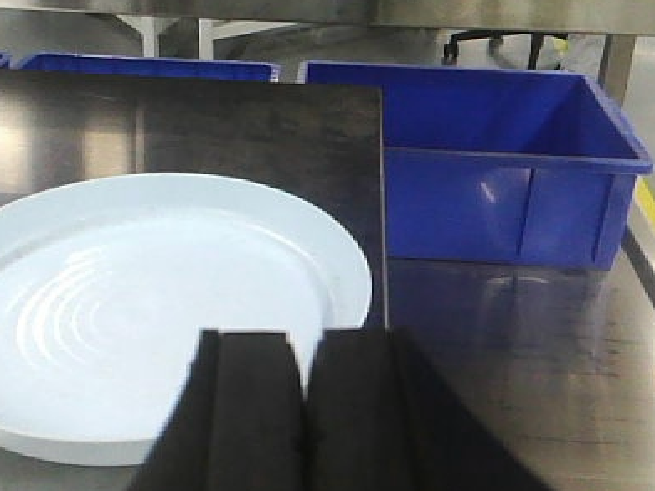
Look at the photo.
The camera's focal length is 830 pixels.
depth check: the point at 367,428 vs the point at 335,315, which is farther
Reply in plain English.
Of the two, the point at 367,428 and the point at 335,315, the farther is the point at 335,315.
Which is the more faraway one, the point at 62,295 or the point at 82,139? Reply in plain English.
Of the point at 62,295 and the point at 82,139, the camera is farther from the point at 82,139.
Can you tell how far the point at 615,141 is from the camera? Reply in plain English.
The point at 615,141 sits 115.3 centimetres from the camera.
